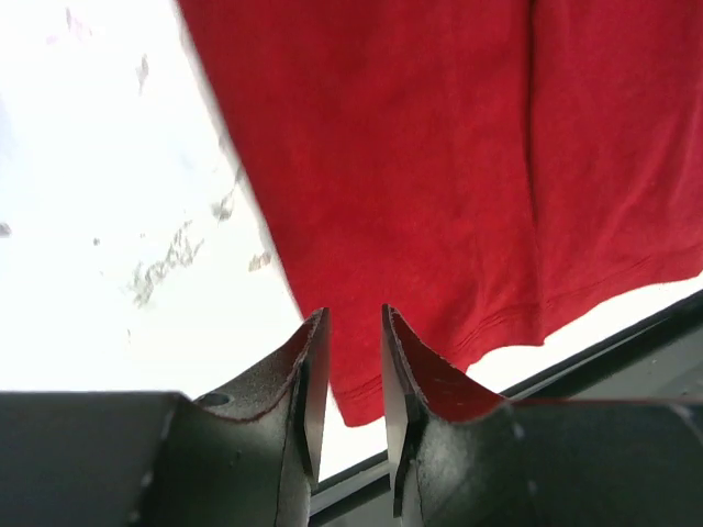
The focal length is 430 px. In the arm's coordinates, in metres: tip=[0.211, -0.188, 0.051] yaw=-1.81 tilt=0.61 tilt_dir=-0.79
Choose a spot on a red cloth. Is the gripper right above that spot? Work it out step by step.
Red cloth: pixel (477, 165)
Spot straight below the gripper: (319, 274)
Offset right in the image ≈ 0.073 m
Offset up in the image ≈ 0.043 m
Image right, in the arm's axes = (cos(yaw), sin(yaw)) = (cos(-1.81), sin(-1.81)) = (-0.237, -0.972)
Image up, in the arm's axes = (-sin(yaw), cos(yaw)) = (0.972, -0.237)
Move = offset right × image right + offset up × image up = 0.073 × (-0.237, -0.972) + 0.043 × (0.972, -0.237) = (0.024, -0.081) m
Goal = tip + move = (0.211, -0.188) + (0.024, -0.081) = (0.235, -0.269) m
Distance to move = √(0.024² + (-0.081)²) = 0.084 m
Lined up (within 0.02 m)? 0.084 ≥ 0.02, so no
